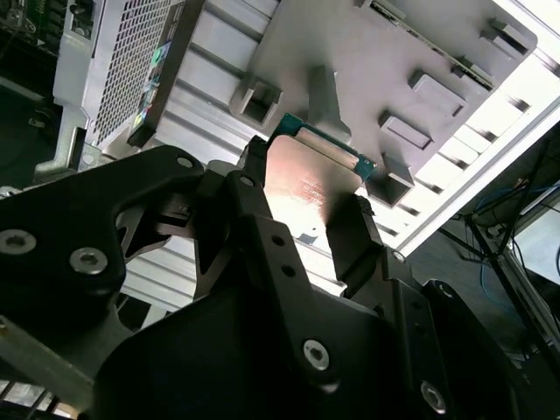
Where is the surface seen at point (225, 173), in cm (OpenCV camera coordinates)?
(-1.8, -1.2, 11.7)

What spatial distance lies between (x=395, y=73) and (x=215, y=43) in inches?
6.93

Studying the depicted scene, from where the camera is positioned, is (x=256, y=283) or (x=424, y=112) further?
(x=424, y=112)

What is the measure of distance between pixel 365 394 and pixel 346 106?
32.5cm

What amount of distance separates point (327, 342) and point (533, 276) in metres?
1.858

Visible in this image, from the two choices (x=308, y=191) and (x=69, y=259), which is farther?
(x=308, y=191)

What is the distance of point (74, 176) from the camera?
0.080 m

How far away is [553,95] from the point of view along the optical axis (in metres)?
0.338

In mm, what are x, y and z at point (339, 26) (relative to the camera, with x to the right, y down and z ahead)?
(55, -165, 312)

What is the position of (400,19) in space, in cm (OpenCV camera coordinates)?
(10.0, -15.4, 28.2)

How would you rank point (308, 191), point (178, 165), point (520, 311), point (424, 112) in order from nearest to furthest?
point (178, 165)
point (308, 191)
point (424, 112)
point (520, 311)

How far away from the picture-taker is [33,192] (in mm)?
71

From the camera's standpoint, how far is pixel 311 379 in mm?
58

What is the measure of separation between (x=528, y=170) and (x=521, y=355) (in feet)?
4.123

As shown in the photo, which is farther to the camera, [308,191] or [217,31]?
[217,31]

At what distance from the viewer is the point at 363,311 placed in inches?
3.51

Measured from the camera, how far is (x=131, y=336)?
0.200ft

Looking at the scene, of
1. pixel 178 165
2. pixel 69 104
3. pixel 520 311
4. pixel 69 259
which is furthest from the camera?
pixel 520 311

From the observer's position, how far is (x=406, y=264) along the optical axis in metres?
0.117

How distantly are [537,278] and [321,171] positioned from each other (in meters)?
1.854

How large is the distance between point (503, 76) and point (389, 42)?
4.51 inches

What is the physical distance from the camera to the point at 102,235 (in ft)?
0.229

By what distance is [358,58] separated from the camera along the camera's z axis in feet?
1.070
